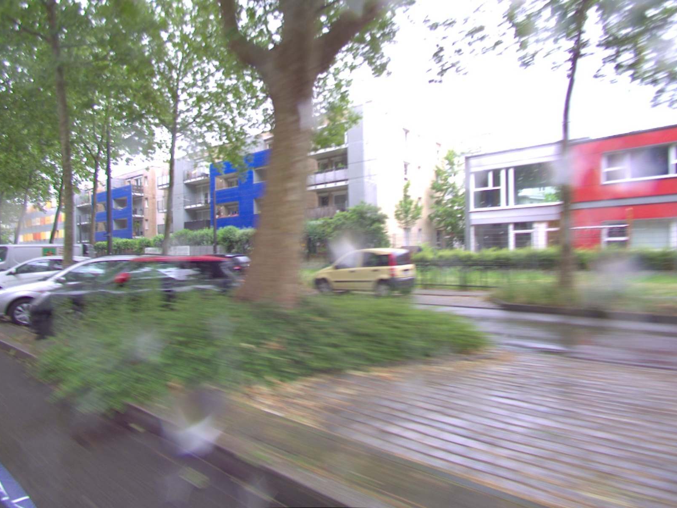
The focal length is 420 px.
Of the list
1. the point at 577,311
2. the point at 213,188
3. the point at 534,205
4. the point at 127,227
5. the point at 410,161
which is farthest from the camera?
the point at 127,227

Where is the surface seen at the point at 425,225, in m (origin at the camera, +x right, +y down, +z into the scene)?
(7.86, -2.54, 38.95)

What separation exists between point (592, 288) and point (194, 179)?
4249cm

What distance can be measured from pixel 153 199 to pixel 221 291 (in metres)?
53.2

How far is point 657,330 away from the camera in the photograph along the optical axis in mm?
8990

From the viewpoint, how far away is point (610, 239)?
1846 centimetres

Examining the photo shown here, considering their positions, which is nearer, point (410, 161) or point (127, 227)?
point (410, 161)

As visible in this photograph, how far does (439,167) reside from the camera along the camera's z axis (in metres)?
39.2

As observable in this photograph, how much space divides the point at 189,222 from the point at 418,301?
4213cm

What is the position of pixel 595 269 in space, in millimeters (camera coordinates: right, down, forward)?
(5908, 341, 9997)

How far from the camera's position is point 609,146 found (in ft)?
73.8

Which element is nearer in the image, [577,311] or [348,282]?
[348,282]

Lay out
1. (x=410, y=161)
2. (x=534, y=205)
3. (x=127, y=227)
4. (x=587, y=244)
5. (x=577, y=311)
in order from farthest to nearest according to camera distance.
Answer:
(x=127, y=227) > (x=410, y=161) > (x=534, y=205) > (x=587, y=244) > (x=577, y=311)

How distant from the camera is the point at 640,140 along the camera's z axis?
21.6m

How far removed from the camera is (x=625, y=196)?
22.0 meters

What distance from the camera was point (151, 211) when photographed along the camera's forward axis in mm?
53391

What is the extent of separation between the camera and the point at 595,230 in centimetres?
2293

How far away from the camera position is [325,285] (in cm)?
739

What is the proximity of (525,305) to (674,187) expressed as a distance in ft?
53.1

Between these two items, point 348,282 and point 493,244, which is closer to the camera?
point 348,282

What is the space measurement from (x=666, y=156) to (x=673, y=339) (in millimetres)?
20198

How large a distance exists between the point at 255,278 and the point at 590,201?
22846 millimetres

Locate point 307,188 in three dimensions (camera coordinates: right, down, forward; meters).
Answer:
(-2.75, -5.52, 36.40)
